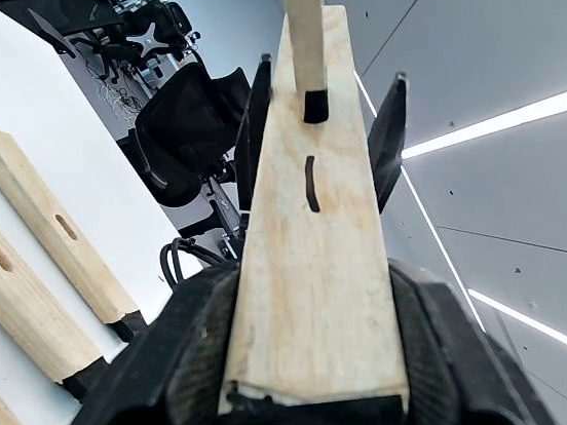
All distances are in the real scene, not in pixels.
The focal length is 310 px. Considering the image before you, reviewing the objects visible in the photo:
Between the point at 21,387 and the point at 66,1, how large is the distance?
1.165m

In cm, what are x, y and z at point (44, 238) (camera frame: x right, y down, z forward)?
(-21.4, 2.5, 29.6)

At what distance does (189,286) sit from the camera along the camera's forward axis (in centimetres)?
7.3

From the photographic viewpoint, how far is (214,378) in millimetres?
66

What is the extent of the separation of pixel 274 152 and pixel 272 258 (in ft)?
0.139

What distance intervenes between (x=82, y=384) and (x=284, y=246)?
0.790ft

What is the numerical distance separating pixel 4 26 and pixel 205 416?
0.674m

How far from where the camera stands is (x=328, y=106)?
127mm

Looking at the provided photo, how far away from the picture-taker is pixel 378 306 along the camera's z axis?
7.6cm

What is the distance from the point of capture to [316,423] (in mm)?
62

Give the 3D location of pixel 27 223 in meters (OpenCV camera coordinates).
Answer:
(-0.226, 0.011, 0.295)

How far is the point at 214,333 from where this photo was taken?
6.8cm

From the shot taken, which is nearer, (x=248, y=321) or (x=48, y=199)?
(x=248, y=321)

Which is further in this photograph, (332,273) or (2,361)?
(2,361)

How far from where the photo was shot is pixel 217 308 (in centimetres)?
7.1

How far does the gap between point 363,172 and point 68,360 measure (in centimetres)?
25.4

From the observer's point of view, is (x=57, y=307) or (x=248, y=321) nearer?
(x=248, y=321)

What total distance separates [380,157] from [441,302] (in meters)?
0.072

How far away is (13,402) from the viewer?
204mm

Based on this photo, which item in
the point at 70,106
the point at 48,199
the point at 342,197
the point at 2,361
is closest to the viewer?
the point at 342,197

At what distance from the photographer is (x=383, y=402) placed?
0.062 m

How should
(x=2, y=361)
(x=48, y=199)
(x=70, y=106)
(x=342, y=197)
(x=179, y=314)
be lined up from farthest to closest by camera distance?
(x=70, y=106), (x=48, y=199), (x=2, y=361), (x=342, y=197), (x=179, y=314)

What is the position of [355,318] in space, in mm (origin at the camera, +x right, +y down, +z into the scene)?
(18, 27, 74)
